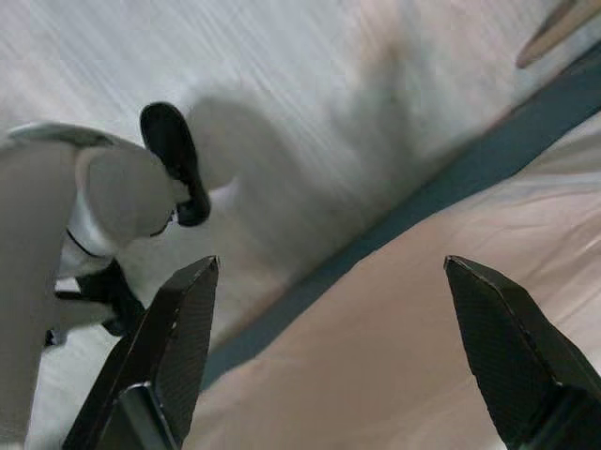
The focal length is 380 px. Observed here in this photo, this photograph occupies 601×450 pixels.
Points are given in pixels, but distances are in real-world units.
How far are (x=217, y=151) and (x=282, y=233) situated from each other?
0.521 ft

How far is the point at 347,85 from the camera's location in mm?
560

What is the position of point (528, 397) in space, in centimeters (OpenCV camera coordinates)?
(4.5, 3.4, 7.5)

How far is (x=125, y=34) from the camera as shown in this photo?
0.503 metres

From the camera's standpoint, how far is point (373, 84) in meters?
0.564

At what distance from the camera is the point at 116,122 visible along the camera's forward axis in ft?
1.695

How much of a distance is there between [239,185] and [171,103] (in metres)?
0.147

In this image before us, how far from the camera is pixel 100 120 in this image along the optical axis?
514 mm

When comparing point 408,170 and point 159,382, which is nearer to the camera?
point 159,382

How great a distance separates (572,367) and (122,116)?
1.842 ft

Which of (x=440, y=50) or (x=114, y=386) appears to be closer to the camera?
(x=114, y=386)

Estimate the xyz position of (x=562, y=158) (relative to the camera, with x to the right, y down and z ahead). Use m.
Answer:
(0.219, -0.053, 0.317)

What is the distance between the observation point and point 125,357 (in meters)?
0.070

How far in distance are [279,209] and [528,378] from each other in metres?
0.520

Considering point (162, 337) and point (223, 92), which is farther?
point (223, 92)

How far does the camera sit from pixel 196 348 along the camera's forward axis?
0.088m

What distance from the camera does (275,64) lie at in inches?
21.06

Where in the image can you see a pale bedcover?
(441, 346)
